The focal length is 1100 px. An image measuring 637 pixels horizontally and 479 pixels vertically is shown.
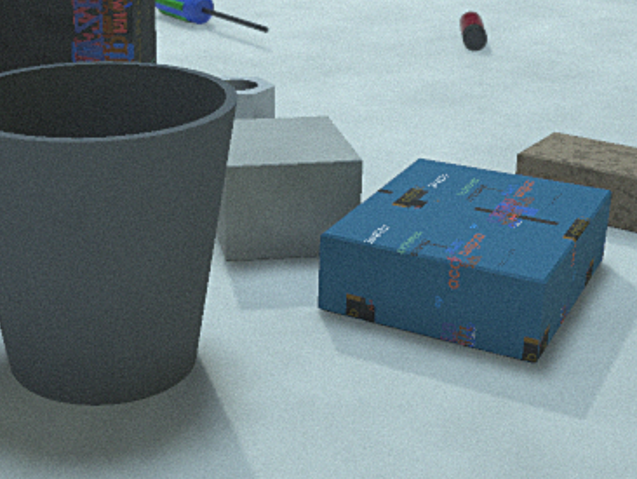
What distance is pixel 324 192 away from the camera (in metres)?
0.38

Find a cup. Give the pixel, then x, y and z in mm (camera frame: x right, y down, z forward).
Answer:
[96,218], at (-53, -5, 262)

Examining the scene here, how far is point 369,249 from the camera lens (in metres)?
0.33

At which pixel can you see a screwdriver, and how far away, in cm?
(194, 7), 72.0 cm

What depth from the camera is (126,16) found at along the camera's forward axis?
39.8cm

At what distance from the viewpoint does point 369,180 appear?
46.1 centimetres

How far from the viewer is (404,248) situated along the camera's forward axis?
0.33 m

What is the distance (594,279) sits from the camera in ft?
1.24

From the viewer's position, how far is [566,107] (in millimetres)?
567

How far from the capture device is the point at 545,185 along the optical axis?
384 mm
